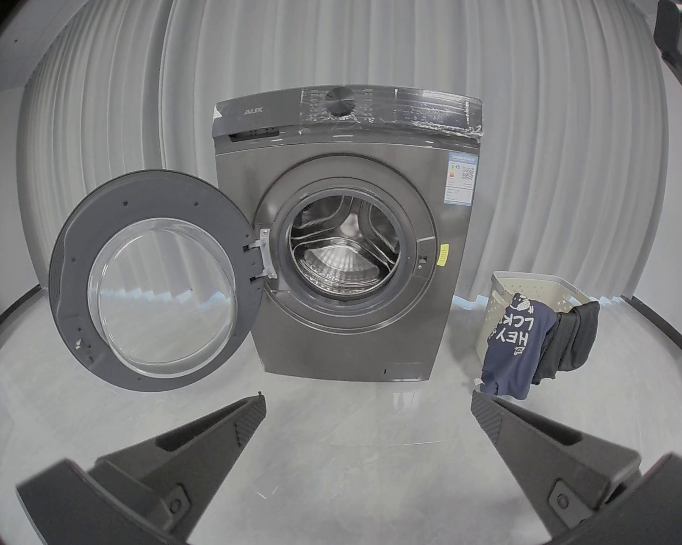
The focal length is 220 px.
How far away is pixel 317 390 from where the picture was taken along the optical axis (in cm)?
69.5

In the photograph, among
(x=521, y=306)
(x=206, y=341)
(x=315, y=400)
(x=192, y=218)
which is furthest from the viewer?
(x=315, y=400)

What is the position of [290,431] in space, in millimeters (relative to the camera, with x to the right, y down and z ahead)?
(-159, 467, 557)

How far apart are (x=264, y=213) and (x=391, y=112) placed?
0.353 m

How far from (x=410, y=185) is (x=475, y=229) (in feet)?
2.564

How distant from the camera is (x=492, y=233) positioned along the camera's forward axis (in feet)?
3.092

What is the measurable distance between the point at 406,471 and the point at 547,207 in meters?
1.368

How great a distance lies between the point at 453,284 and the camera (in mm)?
516

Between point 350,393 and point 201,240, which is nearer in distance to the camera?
point 201,240

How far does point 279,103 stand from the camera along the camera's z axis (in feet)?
1.281

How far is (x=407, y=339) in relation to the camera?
0.603 metres

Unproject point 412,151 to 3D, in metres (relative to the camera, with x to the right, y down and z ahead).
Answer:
(0.140, -0.248, 0.404)

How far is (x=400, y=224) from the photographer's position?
0.479 metres

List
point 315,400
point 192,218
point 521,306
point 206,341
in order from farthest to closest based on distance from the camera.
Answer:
point 315,400, point 521,306, point 206,341, point 192,218

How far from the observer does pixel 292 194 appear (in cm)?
48.5

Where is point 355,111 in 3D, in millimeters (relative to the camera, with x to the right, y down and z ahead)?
(22, -317, 379)

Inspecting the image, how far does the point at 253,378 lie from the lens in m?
0.744

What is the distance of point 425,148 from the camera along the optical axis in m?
0.397

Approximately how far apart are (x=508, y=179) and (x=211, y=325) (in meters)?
1.342

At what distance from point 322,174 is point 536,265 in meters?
1.297

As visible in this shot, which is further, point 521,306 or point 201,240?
point 521,306

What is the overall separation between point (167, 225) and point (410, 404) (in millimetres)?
793
